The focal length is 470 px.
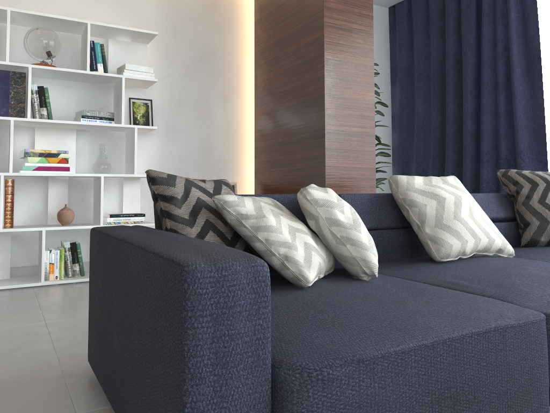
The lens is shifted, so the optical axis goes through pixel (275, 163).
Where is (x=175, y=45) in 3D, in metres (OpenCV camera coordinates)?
(-0.83, -0.99, 3.97)

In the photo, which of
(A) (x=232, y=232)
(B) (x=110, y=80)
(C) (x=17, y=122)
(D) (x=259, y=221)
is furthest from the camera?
(B) (x=110, y=80)

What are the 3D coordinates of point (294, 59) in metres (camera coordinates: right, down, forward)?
(0.15, -0.80, 3.63)

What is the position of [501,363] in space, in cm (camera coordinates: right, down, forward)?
(55, 48, 115)

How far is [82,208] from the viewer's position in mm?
3539

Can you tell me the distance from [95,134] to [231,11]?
1.63 m

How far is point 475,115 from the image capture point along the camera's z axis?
4.13 metres

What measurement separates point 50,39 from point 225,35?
1503 millimetres

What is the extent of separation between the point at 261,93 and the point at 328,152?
1.08m

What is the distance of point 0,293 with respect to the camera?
2.90 m

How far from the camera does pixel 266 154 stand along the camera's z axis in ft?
13.0

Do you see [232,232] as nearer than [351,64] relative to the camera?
Yes

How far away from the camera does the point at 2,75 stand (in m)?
3.12

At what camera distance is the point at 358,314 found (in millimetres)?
1158

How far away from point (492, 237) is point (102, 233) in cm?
164

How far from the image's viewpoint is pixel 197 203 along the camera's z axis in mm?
1532

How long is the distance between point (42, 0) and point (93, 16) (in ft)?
1.19

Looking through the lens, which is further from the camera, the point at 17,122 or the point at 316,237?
the point at 17,122

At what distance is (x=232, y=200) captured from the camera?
60.1 inches

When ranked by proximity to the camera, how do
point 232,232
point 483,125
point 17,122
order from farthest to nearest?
point 483,125, point 17,122, point 232,232

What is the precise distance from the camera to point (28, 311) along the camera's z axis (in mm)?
2482

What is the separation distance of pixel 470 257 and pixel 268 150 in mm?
2139

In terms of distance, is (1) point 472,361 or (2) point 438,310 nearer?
(1) point 472,361
